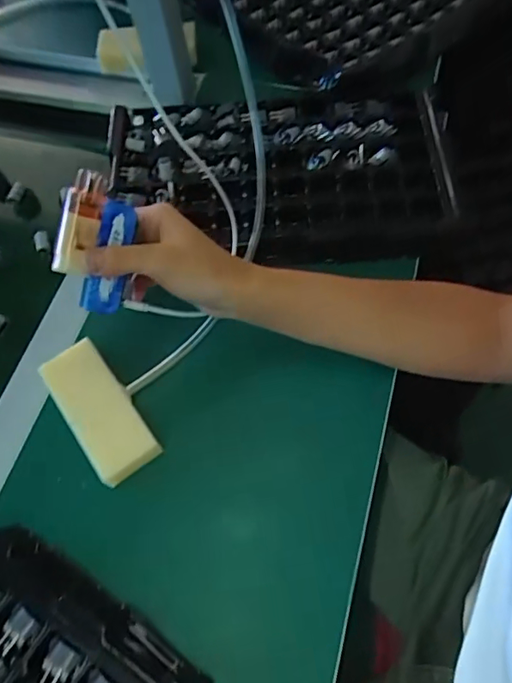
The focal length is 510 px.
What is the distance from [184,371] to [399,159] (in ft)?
1.003

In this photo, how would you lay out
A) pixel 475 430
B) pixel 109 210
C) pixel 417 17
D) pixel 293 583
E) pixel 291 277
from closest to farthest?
pixel 109 210 < pixel 291 277 < pixel 293 583 < pixel 417 17 < pixel 475 430

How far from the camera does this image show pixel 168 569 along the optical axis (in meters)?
0.442

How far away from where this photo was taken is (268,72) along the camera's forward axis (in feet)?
1.948

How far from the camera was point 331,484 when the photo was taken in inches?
18.11

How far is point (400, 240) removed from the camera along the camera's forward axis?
500 millimetres

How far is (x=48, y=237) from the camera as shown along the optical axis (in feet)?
1.740

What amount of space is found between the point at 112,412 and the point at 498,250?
0.468m

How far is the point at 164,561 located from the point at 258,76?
1.720ft

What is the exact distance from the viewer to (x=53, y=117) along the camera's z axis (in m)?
0.709

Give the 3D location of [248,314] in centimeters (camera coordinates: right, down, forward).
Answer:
(-0.6, -2.1, 40.3)

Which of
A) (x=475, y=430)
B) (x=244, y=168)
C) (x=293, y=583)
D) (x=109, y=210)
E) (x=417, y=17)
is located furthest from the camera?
(x=475, y=430)

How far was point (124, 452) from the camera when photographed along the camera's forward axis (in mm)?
417

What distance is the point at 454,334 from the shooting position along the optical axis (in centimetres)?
41.9

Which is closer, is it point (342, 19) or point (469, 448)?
point (342, 19)

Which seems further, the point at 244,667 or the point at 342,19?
the point at 342,19

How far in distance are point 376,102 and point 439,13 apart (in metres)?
0.169

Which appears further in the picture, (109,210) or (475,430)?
(475,430)

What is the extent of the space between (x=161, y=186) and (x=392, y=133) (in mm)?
247

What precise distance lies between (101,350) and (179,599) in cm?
22.7

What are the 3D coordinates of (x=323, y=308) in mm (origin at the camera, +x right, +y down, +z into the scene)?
(54, -26, 411)

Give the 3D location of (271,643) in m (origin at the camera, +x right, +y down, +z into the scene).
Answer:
(0.014, 0.257, 0.437)

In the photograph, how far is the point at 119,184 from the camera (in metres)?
0.529
